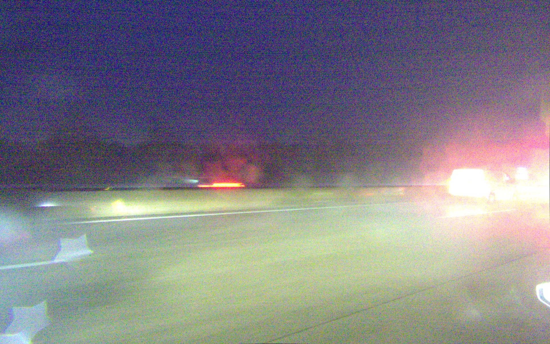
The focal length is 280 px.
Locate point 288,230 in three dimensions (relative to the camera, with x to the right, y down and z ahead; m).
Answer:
(0.30, 1.42, 7.45)

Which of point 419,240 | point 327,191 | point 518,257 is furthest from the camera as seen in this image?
point 327,191

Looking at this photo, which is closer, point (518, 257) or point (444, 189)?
point (518, 257)

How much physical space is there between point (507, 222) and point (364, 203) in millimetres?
5813

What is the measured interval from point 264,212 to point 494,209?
10.6 meters

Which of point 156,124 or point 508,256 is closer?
point 508,256

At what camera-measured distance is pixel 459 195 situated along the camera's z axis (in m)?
14.9

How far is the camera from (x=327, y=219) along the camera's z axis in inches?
355

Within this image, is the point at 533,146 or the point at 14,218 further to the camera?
the point at 533,146

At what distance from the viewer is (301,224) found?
8.17m

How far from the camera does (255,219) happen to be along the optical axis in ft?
28.8

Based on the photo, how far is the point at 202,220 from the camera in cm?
851

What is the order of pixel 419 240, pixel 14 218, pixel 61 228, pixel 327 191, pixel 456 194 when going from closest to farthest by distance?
pixel 419 240, pixel 61 228, pixel 14 218, pixel 327 191, pixel 456 194

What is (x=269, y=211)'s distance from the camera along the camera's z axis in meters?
10.6

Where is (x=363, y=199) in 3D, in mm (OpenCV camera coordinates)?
(4589, 1327, 15034)

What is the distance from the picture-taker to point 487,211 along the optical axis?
483 inches

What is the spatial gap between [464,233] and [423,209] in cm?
508

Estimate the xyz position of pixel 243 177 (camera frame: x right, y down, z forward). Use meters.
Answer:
(-2.14, 0.23, 17.73)

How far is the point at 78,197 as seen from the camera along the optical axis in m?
8.70

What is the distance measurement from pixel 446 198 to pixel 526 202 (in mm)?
20359

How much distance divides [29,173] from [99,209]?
2009mm

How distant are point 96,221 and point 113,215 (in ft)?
2.85

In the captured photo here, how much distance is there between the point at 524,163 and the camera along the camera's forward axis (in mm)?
28452
